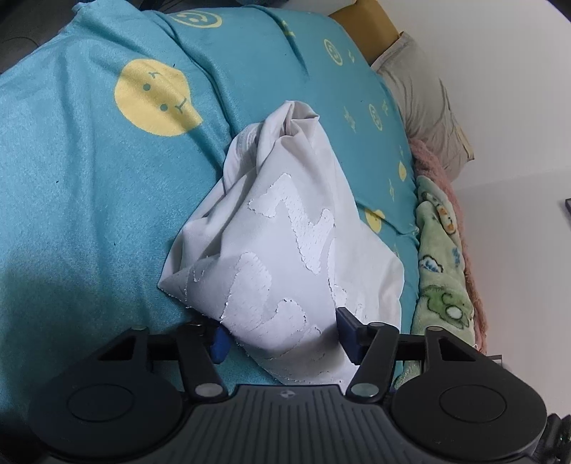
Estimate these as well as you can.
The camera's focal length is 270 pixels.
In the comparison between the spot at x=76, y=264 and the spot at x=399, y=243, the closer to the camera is the spot at x=76, y=264.
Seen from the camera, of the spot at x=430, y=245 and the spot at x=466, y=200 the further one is the spot at x=466, y=200.
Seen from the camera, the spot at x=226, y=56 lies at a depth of 20 centimeters.
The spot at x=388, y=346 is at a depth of 8 centimeters.
